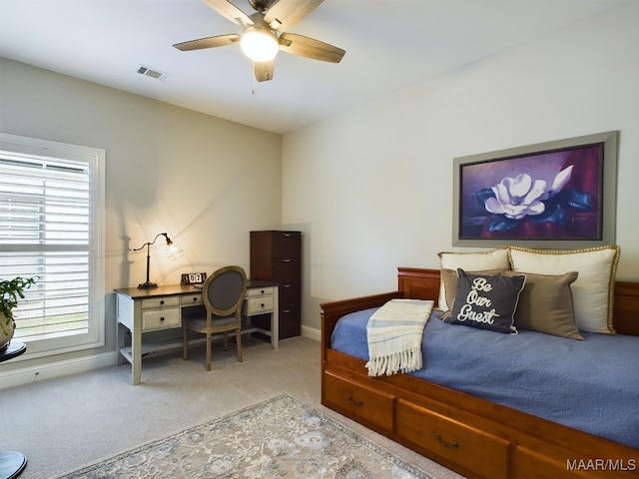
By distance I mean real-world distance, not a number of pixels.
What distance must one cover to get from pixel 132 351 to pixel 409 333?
2.34 m

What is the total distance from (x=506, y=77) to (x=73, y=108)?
3.73m

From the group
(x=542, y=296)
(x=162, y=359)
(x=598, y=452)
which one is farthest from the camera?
(x=162, y=359)

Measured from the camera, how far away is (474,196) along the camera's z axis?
2.84 m

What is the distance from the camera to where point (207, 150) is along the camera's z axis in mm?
4027

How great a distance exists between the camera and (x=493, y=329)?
2.05 m

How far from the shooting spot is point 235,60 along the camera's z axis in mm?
2801

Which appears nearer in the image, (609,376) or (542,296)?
(609,376)

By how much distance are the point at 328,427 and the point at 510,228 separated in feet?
6.44

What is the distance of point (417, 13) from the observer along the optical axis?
2.22 metres

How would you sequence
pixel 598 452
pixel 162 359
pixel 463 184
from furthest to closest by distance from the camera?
pixel 162 359 > pixel 463 184 > pixel 598 452

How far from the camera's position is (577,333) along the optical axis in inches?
76.5

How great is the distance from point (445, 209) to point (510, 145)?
27.3 inches

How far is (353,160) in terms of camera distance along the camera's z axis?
3801 millimetres

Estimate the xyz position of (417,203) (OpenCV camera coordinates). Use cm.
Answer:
(92, -34, 321)

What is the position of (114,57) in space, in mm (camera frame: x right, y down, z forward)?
(-1662, -1476, 2775)

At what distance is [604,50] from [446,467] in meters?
2.73

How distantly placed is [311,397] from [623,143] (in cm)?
274

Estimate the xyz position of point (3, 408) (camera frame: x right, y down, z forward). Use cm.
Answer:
(-226, 121, 245)

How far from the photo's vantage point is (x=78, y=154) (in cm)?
314

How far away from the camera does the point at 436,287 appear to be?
9.68 feet

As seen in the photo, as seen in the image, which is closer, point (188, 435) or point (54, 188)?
point (188, 435)

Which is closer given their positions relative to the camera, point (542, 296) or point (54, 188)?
point (542, 296)
